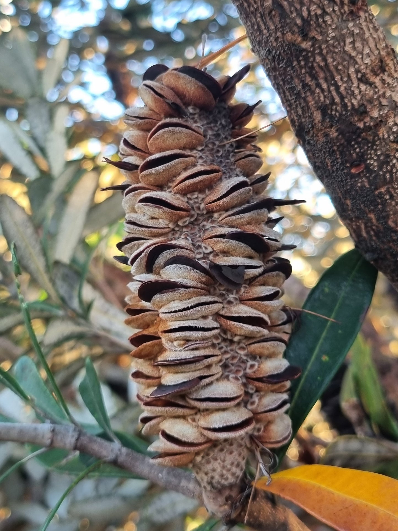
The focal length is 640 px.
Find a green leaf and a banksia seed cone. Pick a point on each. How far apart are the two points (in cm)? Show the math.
Green leaf: at (325, 333), depth ≈ 23.0 cm
Banksia seed cone: at (203, 278), depth ≈ 20.0 cm
Difference across the image ≈ 4.8 cm
Depth difference = 23.0 - 20.0 = 3.0 cm
Distance = √(difference across the image² + depth difference²) = √(4.8² + 3.0²) = 5.7 cm
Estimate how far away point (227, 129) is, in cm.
22.5
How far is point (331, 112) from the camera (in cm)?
19.4
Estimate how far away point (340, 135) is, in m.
0.195
